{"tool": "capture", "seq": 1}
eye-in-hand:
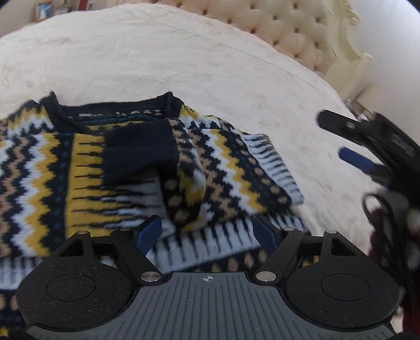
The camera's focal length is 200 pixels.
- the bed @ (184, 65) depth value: 15.6 in
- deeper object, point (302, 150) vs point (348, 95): point (348, 95)
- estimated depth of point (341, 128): 6.4 in
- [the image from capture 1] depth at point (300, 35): 32.7 in
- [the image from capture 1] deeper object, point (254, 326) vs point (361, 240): point (361, 240)
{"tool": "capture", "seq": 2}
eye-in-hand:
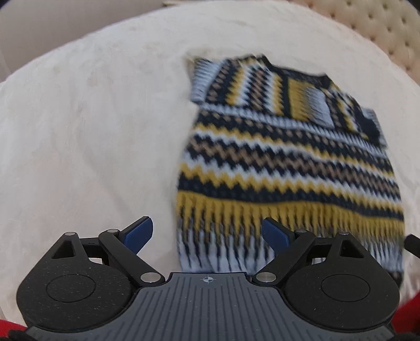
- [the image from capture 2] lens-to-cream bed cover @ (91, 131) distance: 10.4 in
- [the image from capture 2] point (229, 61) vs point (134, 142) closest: point (134, 142)
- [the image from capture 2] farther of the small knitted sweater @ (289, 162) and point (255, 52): point (255, 52)
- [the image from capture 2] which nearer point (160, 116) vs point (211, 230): point (211, 230)
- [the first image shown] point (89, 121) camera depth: 7.6 in
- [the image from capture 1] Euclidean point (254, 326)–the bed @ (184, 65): 18.3 in
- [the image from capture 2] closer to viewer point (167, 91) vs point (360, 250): point (360, 250)
